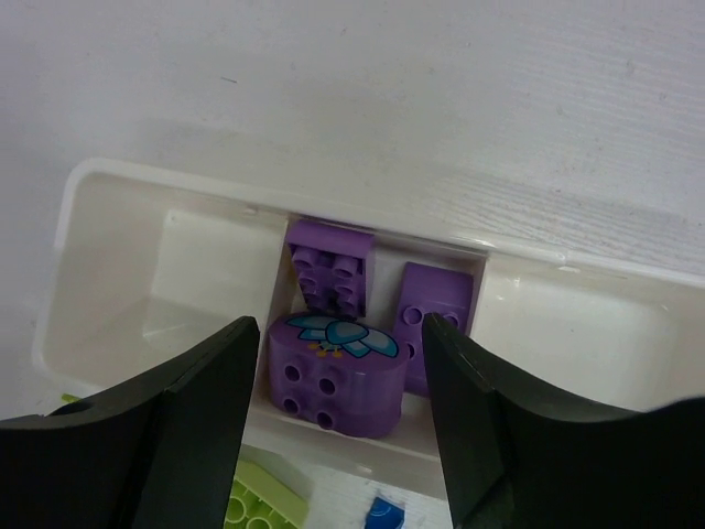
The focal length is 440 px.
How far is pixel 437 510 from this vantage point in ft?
0.72

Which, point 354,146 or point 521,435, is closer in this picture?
point 521,435

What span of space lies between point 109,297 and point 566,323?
0.729 ft

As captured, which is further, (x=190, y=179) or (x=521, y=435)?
(x=190, y=179)

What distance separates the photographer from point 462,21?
0.725 feet

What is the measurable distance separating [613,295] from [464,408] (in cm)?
15.1

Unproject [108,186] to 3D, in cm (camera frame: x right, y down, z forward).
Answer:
(-10.9, -3.6, 19.1)

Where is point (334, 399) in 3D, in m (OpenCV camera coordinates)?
(-0.008, 0.052, 0.172)

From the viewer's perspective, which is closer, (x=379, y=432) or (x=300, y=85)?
(x=379, y=432)

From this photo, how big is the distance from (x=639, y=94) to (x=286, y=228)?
7.17 inches

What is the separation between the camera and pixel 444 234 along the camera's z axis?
161mm

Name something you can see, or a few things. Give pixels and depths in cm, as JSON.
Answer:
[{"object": "studded brick", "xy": [331, 265], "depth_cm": 17.6}, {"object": "white three-compartment tray", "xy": [99, 187], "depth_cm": 18.7}]

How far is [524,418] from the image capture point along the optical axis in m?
0.06

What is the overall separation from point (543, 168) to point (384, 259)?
9.1 cm

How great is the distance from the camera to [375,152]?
226 mm

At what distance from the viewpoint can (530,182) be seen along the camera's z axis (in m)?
0.21

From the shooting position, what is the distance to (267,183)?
0.762 feet

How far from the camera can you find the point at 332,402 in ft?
0.56
